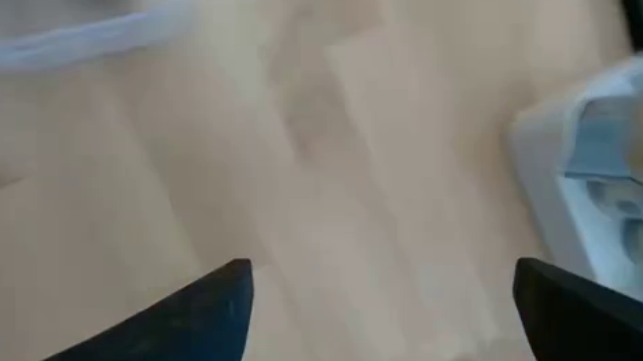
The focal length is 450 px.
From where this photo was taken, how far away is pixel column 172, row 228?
~30.4 cm
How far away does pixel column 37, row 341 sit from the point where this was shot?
~29.4 cm
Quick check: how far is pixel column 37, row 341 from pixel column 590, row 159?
~37.9 cm
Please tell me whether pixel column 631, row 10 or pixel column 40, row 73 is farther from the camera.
pixel column 631, row 10
